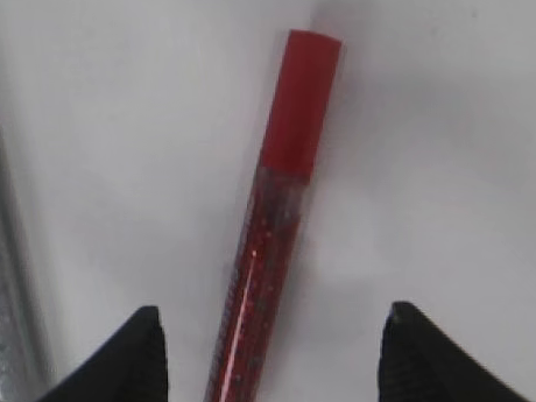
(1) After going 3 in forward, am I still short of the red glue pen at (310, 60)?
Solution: No
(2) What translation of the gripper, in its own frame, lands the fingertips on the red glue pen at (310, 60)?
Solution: Right by 0.4 in, up by 1.9 in, forward by 1.2 in
